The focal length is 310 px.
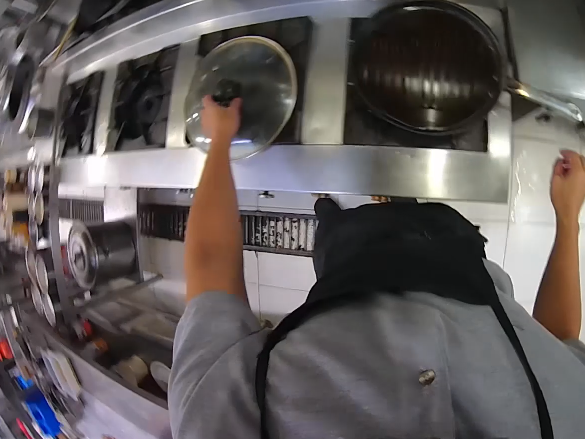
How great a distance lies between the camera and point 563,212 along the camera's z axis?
34.6 centimetres

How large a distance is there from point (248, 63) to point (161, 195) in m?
1.094

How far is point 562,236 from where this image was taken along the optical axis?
0.348 m

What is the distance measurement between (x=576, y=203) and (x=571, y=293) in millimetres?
150

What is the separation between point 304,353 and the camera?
0.233 metres

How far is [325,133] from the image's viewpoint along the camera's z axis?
62.7 cm

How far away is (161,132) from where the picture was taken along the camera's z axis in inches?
30.18

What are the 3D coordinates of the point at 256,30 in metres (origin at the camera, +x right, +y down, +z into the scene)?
(-0.110, -0.444, 0.631)

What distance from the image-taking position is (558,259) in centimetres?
34.7

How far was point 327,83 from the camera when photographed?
24.25 inches

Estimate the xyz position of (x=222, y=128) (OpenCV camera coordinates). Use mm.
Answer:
(-129, -158, 522)

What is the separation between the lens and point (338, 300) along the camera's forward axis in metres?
0.288

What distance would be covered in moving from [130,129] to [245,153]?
426mm

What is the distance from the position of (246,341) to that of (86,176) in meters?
2.274

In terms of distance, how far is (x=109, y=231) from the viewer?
1.384 metres

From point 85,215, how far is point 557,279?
276.2 cm

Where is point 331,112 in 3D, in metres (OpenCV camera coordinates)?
(0.077, -0.225, 0.619)

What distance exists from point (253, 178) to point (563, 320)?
84.9cm
